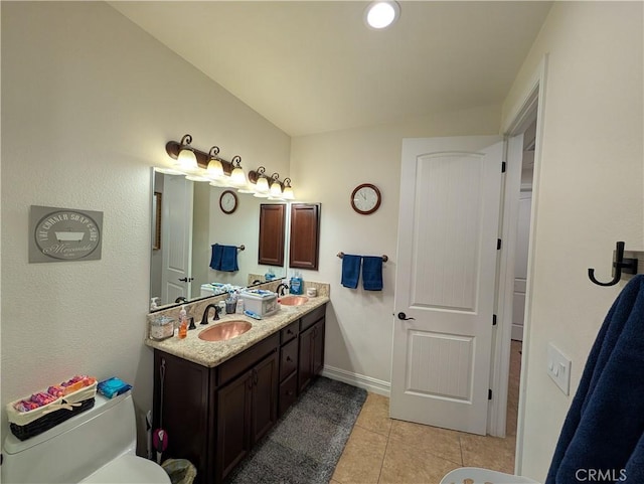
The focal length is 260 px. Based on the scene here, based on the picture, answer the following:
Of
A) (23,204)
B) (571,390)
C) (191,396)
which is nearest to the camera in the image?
(571,390)

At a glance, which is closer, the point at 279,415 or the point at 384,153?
the point at 279,415

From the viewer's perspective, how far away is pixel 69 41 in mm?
1164

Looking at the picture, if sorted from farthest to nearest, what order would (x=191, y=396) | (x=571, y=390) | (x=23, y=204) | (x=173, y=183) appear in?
(x=173, y=183)
(x=191, y=396)
(x=23, y=204)
(x=571, y=390)

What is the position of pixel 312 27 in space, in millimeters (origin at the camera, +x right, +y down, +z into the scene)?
(-51, -1136, 1355)

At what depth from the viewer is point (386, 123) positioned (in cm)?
246

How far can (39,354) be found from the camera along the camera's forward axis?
1.13 m

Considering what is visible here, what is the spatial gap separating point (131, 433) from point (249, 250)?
5.02ft

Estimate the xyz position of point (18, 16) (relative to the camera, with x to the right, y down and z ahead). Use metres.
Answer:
(-1.21, -0.90, 1.02)

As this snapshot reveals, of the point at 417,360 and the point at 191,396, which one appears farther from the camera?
the point at 417,360

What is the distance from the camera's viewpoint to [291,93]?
2.01 metres

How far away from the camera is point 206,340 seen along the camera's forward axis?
1.67 metres

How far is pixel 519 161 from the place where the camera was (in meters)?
1.91

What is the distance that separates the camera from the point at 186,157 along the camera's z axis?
5.22ft

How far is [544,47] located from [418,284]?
5.11 feet

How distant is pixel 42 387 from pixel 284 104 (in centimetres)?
231

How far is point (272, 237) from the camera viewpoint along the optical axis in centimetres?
275

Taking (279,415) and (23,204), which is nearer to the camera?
(23,204)

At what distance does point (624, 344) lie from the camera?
0.51m

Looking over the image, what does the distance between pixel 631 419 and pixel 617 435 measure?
44 millimetres

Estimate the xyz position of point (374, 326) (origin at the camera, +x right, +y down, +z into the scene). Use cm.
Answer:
(52, 84, 254)

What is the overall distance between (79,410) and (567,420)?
5.91ft

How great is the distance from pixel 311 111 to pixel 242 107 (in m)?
0.60
